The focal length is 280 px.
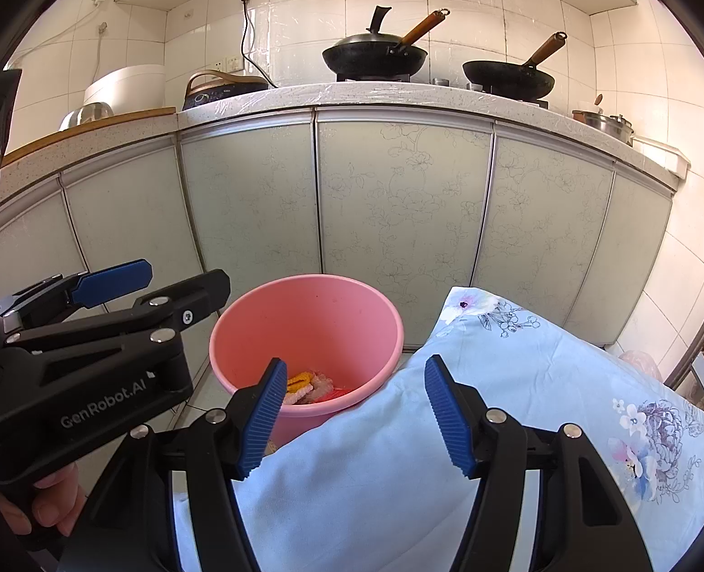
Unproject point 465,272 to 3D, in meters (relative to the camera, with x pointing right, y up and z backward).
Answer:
(0.293, 0.035, -0.683)

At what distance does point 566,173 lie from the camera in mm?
491

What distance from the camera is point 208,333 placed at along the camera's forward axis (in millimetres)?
816

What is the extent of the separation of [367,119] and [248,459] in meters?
0.600

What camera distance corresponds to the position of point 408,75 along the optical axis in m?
0.607

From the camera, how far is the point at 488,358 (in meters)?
0.272

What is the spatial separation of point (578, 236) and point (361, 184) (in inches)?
23.61

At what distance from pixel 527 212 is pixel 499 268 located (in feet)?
0.554

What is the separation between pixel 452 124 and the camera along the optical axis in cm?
49.2

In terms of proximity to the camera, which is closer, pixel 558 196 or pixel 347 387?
pixel 347 387

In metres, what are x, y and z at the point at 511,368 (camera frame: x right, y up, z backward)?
(0.171, -0.088, -0.257)

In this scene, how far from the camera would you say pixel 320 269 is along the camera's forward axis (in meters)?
0.730

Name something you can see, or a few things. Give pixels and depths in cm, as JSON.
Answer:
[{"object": "blue floral tablecloth", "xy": [513, 398], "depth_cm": 22.7}]

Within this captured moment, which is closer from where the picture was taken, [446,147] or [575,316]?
[446,147]

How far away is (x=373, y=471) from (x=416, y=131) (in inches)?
23.04

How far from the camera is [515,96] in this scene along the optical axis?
0.577 m

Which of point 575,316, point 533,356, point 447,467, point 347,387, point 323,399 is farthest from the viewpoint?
point 575,316

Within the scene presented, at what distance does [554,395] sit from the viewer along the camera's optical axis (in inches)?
8.67
